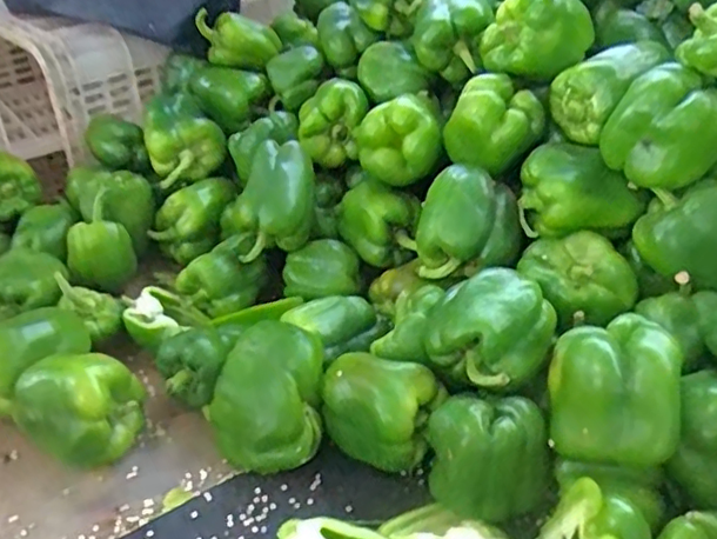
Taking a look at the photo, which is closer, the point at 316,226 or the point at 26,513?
the point at 26,513

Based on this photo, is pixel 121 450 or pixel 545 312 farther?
pixel 121 450

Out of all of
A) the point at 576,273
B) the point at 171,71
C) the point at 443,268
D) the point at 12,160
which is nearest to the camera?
the point at 576,273

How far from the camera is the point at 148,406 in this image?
64.6 cm

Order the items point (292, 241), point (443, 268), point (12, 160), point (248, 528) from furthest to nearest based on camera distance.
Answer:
point (12, 160), point (292, 241), point (443, 268), point (248, 528)

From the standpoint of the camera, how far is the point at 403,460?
565 millimetres

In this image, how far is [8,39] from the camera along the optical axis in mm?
1025

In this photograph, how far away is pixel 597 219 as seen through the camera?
641mm

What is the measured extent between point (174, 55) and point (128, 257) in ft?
0.995

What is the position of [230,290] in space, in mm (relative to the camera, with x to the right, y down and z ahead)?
(-136, 22, 738)

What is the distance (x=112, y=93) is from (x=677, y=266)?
753 millimetres

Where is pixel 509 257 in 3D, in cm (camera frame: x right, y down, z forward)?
(14.3, -1.2, 65.3)

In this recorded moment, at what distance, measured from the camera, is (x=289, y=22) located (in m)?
1.008

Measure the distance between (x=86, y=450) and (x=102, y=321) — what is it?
160 millimetres

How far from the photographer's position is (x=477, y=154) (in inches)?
26.55

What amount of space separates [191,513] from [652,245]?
0.444m

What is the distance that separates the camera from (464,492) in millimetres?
524

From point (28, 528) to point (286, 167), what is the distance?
41.0 cm

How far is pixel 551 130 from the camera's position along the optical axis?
69.4 cm

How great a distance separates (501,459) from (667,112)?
30.4 cm

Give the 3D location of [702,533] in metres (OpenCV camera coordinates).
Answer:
(0.221, 0.170, 0.445)

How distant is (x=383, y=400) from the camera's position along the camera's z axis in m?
0.555

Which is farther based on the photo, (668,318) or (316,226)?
(316,226)
